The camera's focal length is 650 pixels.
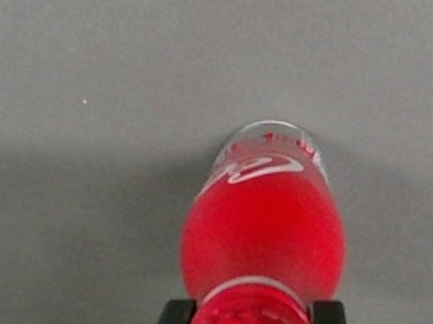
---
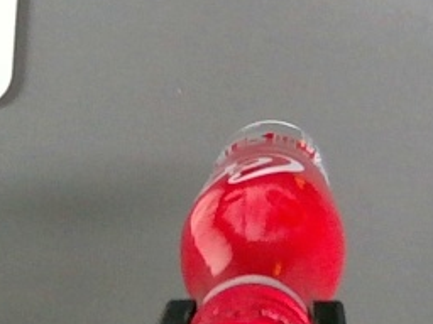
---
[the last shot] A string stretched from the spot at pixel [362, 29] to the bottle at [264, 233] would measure 463 millimeters.
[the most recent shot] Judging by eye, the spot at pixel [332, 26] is 595 millimeters from the camera.
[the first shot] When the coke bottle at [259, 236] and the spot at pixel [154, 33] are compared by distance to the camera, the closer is the coke bottle at [259, 236].
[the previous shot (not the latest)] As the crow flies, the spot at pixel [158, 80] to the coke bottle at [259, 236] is 155 millimeters.
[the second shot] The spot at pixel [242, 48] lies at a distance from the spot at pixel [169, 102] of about 85 millimeters.
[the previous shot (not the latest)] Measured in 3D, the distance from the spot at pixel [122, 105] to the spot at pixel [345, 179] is 113 millimeters.
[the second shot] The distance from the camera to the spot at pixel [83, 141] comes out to 632 millimeters.
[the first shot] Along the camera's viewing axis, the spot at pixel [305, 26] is 301 millimeters out.
